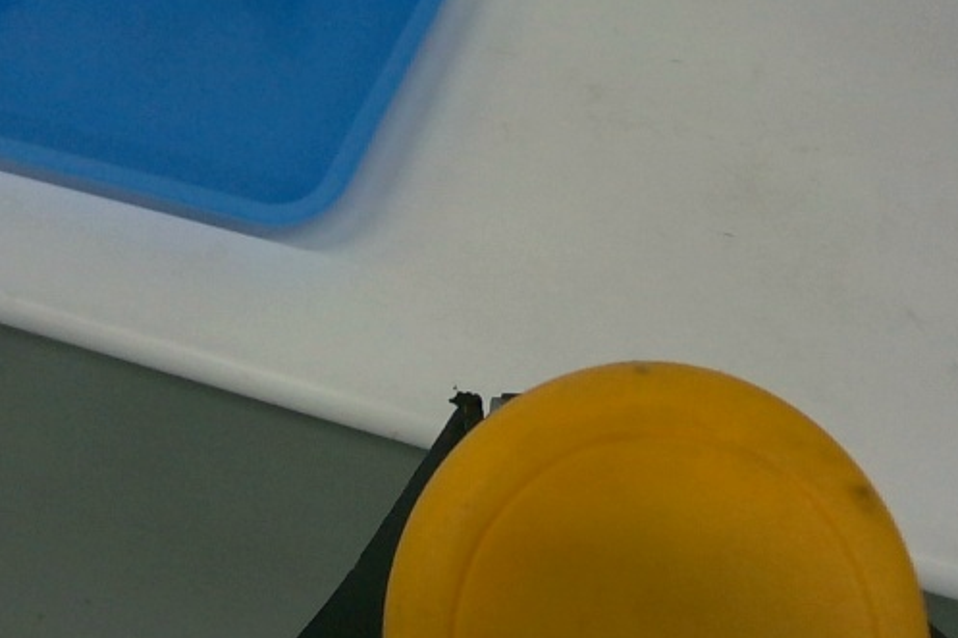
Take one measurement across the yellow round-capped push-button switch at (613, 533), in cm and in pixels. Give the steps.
Real size ≈ 4.3 cm
Edge pixels: (403, 533), (899, 533)
Size in pixels = 899 − 403 = 496 px
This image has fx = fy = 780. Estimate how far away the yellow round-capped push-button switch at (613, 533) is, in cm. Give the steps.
Depth = focal length × real size ÷ size in pixels = 780 × 4.3 ÷ 496 = 6.8 cm
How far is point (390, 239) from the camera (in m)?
0.41
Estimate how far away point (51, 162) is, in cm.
39.4
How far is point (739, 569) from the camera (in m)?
0.06
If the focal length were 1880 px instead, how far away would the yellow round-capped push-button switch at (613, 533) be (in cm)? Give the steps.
Depth = focal length × real size ÷ size in pixels = 1880 × 4.3 ÷ 496 = 16.3 cm
